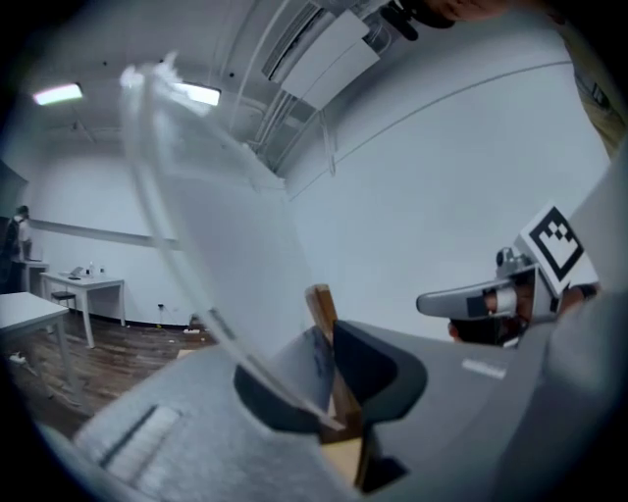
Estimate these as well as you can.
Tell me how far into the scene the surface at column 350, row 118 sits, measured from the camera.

about 46.7 in

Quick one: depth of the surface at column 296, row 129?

about 71.9 in

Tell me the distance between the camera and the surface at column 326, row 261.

about 49.2 in

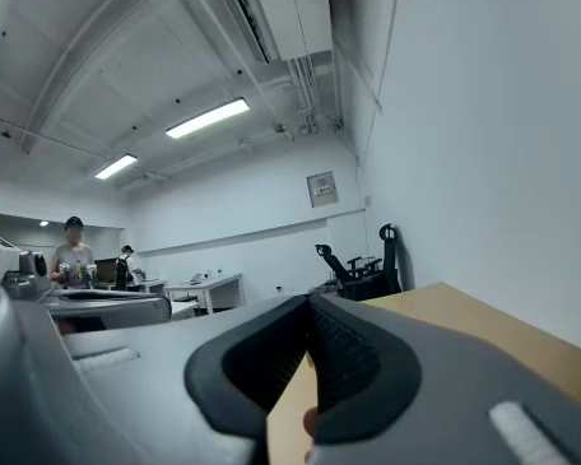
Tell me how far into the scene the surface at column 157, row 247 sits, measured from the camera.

about 157.5 in

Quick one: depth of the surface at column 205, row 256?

about 145.8 in

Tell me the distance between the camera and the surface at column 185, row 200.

about 146.4 in

